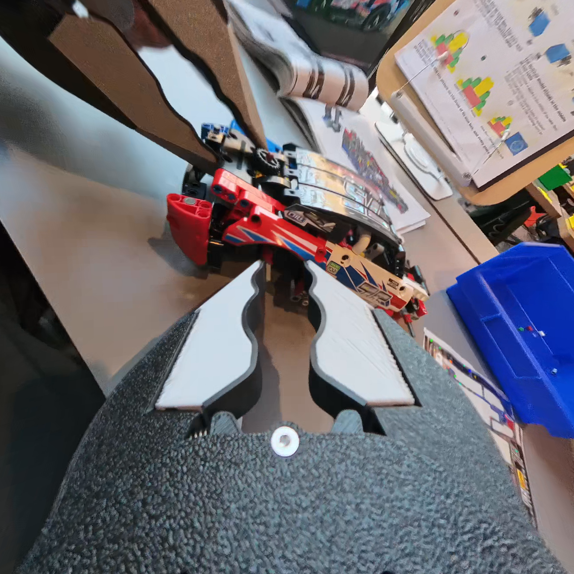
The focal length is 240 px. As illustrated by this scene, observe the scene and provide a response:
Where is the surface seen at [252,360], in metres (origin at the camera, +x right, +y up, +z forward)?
(-0.011, -0.023, 0.074)

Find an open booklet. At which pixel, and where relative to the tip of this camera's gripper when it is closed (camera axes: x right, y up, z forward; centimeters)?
[310, 74], offset (3.5, 29.6, 19.8)

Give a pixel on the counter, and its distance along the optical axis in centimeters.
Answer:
[93, 264], 14.6 centimeters

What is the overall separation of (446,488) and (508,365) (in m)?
0.35

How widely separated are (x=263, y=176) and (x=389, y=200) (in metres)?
0.31

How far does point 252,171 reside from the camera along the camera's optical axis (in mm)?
160

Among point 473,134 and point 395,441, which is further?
point 473,134

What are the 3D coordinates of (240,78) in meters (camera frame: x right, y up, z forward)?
(-0.026, 0.119, 0.137)

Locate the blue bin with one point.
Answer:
[512,326]

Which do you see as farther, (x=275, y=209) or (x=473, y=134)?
(x=473, y=134)

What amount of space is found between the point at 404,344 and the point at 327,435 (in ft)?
0.14

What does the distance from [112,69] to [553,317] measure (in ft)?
2.26

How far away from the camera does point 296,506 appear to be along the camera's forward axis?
1.68 inches

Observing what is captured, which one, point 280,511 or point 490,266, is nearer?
point 280,511

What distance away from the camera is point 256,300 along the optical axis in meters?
0.10

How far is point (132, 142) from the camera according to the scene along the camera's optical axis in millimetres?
198

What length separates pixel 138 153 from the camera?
0.20 meters

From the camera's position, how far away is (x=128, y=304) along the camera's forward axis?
145mm

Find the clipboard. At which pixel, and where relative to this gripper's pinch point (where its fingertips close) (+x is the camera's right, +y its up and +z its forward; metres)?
(484, 77), offset (0.333, 0.337, 0.252)

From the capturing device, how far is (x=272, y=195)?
0.519ft

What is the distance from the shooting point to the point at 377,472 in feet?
0.15
